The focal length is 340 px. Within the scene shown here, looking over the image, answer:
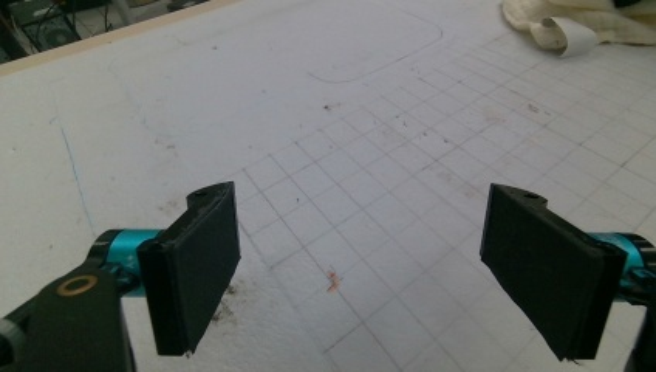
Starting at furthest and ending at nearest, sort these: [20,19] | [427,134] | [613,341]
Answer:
1. [20,19]
2. [427,134]
3. [613,341]

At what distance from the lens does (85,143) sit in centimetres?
24.2

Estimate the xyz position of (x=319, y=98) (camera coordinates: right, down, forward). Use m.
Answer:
(-0.007, -0.068, 0.260)

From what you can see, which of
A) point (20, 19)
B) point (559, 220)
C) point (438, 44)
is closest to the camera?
point (559, 220)

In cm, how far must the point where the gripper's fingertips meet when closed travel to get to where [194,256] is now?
5.6

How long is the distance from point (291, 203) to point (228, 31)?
0.246 meters

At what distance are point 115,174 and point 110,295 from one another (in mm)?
190

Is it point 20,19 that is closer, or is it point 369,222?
point 369,222

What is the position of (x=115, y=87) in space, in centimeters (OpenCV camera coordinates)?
(-18.6, -8.6, 29.1)

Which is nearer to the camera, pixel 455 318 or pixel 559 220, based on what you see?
pixel 559 220

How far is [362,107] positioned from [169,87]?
166 mm

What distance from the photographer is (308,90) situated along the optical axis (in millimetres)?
268

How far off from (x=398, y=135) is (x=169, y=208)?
0.151 meters

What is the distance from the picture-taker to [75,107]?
0.275 metres

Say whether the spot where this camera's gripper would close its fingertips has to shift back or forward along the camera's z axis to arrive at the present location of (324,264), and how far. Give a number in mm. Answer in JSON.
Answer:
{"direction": "forward", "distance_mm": 54}

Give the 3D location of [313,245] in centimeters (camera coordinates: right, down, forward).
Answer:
(-0.8, 3.1, 17.5)

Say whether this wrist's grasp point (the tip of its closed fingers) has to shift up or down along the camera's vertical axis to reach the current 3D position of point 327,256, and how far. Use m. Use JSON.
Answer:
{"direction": "down", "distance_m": 0.028}

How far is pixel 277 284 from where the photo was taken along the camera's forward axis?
162 millimetres

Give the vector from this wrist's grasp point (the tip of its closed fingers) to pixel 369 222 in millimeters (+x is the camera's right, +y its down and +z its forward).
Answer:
(12, 12, 69)

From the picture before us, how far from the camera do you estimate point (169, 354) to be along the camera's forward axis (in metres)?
0.071

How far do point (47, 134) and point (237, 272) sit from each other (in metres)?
0.206

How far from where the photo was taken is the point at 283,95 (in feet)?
0.871

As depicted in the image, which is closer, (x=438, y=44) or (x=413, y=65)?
(x=413, y=65)

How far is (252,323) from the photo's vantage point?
15.1 cm

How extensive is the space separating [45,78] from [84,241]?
222 millimetres

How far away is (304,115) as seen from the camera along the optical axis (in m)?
0.247

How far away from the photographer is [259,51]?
1.038ft
